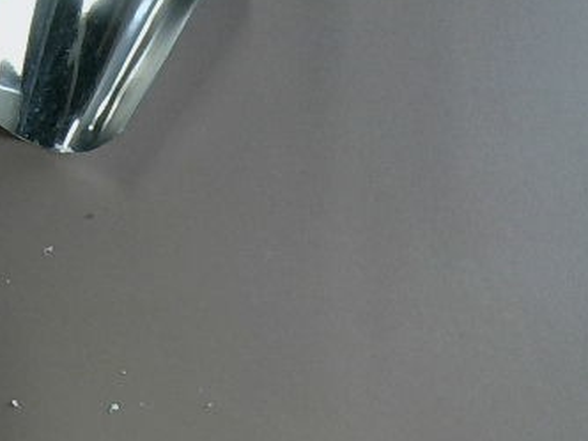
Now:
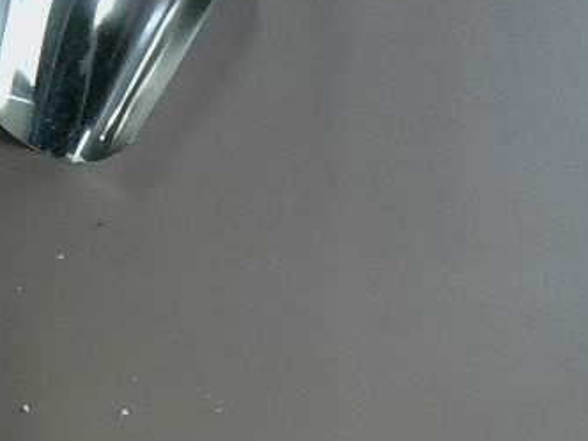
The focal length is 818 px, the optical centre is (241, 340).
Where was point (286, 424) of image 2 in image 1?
[278, 418]
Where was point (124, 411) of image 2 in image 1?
[115, 406]
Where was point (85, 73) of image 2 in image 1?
[74, 62]
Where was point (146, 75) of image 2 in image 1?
[135, 64]
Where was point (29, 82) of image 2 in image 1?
[16, 71]
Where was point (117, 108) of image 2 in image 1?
[106, 98]
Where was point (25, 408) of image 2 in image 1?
[14, 403]
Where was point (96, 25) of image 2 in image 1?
[84, 13]
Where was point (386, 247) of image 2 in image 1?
[380, 239]
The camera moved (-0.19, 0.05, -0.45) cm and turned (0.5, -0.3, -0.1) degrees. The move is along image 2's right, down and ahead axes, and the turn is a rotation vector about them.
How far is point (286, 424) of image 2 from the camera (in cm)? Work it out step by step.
Match in image 1: (278, 418)
Lens distortion: small
With the camera's turn undone = (278, 418) rotated by (-0.5, 0.3, 0.1) degrees = (282, 425)
Parallax in x = 282 - 286 = -4 px, too small to triangulate
Depth by eye ≈ 33.6 cm
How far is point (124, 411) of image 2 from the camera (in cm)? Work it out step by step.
Match in image 1: (115, 406)
Lens distortion: small
With the camera's turn undone = (115, 406) rotated by (-0.5, 0.3, 0.1) degrees = (119, 413)
Parallax in x = 119 - 124 = -5 px, too small to triangulate
Depth by eye ≈ 33.2 cm
